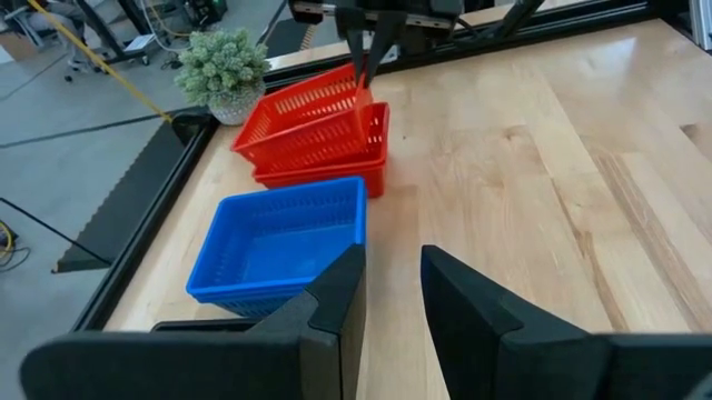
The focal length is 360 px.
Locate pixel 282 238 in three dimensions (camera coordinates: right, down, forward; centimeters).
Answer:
(-8.4, 3.8, 39.3)

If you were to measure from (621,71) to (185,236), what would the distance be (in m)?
0.604

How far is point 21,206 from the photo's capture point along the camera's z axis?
2486mm

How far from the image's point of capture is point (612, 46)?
51.0cm

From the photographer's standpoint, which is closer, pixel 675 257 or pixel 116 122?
pixel 675 257

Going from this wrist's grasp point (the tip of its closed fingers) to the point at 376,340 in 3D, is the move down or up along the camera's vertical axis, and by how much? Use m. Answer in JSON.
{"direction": "down", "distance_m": 0.097}

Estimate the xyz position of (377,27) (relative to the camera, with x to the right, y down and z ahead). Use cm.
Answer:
(1.9, -18.1, 36.8)

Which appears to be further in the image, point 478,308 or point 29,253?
point 29,253

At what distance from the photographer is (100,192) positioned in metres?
2.331

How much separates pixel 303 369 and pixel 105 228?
2396mm

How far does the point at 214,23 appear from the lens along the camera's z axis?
4.399 metres

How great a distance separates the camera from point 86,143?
2.927 m

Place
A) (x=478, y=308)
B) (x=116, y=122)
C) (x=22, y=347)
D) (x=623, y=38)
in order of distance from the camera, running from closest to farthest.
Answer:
(x=478, y=308), (x=623, y=38), (x=22, y=347), (x=116, y=122)

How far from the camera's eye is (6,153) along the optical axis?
321.2 centimetres

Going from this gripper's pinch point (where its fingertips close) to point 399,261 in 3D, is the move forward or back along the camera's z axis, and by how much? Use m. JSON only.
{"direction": "forward", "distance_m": 0.243}

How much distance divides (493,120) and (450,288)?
17.02 inches

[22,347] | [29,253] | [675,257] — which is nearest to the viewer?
[675,257]

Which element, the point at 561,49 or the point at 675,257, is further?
the point at 561,49

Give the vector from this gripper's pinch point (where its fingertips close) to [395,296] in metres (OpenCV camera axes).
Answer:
(0.023, 0.065, 0.218)

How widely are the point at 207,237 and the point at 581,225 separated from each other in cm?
34.6

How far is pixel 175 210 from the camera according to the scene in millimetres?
504

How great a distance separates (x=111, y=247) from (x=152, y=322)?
5.884ft

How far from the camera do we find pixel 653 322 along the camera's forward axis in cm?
25.9

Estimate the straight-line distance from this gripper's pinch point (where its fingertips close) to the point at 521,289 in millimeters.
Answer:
236

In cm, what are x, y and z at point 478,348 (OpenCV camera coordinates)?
(2.2, 2.6, 6.5)

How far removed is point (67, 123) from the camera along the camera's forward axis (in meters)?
3.360

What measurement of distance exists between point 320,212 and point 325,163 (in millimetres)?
54
